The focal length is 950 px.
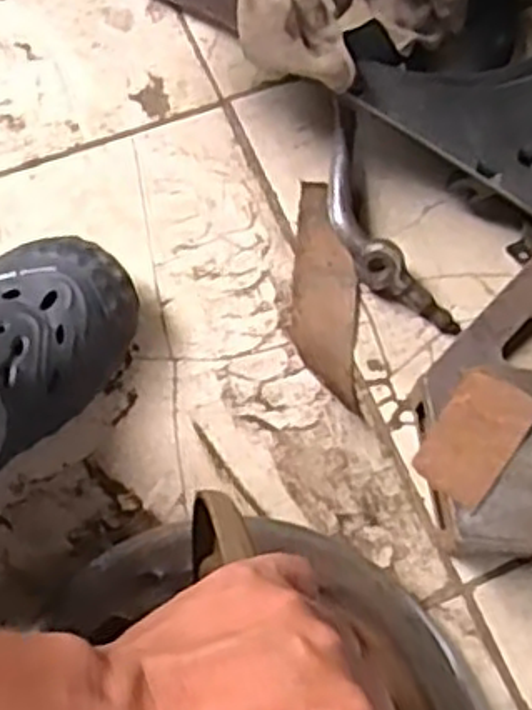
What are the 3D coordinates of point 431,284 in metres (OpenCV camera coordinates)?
(0.121, -0.053, 0.705)

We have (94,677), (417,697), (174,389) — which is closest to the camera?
(94,677)

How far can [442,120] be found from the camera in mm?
668

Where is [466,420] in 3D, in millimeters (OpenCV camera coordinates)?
(129, 42, 621)

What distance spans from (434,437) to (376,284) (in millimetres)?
124

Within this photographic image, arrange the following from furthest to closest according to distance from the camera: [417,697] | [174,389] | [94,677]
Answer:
[174,389] → [417,697] → [94,677]

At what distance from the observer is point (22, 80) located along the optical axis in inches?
27.67

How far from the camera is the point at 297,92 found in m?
0.727

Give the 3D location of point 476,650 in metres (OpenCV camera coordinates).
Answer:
(0.138, 0.195, 0.641)

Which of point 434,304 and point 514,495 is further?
point 434,304

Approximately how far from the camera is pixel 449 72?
2.311 ft

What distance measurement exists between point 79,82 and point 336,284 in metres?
0.251

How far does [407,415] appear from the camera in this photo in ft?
2.217

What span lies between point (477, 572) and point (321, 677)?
15.22 inches

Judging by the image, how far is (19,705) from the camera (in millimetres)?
257

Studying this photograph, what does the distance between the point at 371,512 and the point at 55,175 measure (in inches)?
13.09

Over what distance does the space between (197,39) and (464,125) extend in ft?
0.720

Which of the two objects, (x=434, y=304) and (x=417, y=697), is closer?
(x=417, y=697)

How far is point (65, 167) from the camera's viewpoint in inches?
27.22

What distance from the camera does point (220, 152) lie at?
2.339 feet

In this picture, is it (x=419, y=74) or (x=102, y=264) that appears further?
(x=419, y=74)

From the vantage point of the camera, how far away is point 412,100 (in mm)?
668

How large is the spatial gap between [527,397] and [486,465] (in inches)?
2.08
